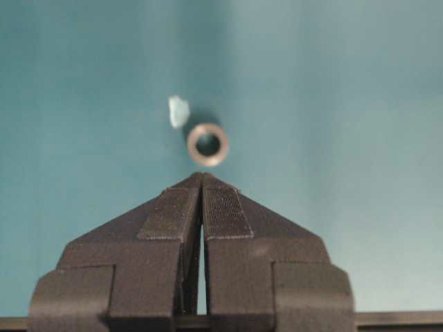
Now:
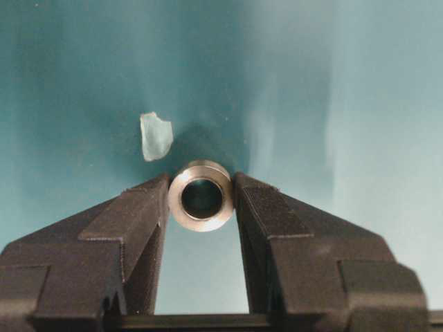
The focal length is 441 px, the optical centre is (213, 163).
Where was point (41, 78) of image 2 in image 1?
[109, 79]
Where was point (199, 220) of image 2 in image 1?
[206, 157]
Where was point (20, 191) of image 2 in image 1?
[97, 149]
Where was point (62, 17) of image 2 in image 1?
[121, 44]
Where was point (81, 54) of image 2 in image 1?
[133, 64]
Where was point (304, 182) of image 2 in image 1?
[271, 134]
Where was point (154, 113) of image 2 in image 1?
[177, 96]
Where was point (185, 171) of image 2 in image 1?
[196, 129]
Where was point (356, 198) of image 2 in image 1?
[305, 142]
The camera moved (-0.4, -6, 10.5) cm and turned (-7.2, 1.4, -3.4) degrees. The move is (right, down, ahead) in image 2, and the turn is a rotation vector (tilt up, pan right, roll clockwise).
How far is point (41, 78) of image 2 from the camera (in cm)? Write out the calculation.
Match in image 1: (109, 79)
Lens distortion: small
Corrected for the turn = (109, 79) rotated by (7.2, -1.4, 3.4) degrees = (101, 12)
Shift in y = 12 − 78 = -66 px
Pixels from centre = 12 − 163 = -151 px
Depth = (focal length × move down − pixels from centre × move ahead) ÷ shift = (441 × (-6) − (-151) × 10.5) ÷ (-66) = (-2646 − (-1585.5)) ÷ (-66) = -1060.5 ÷ (-66) = 16.1 cm
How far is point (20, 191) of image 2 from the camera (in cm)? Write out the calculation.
Match in image 1: (97, 149)
Lens distortion: small
Corrected for the turn = (97, 149) rotated by (7.2, -1.4, 3.4) degrees = (87, 85)
Shift in y = 85 − 191 = -106 px
Pixels from centre = 85 − 163 = -78 px
Depth = (focal length × move down − pixels from centre × move ahead) ÷ shift = (441 × (-6) − (-78) × 10.5) ÷ (-106) = (-2646 − (-819)) ÷ (-106) = -1827 ÷ (-106) = 17.2 cm
